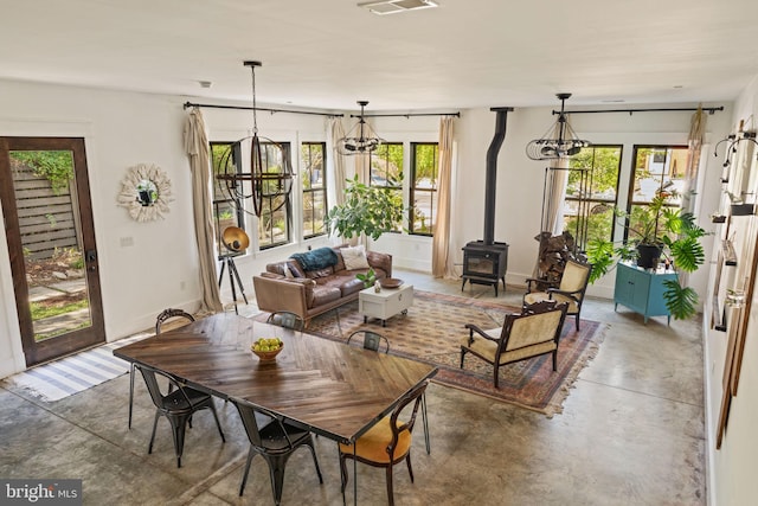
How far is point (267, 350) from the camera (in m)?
4.04
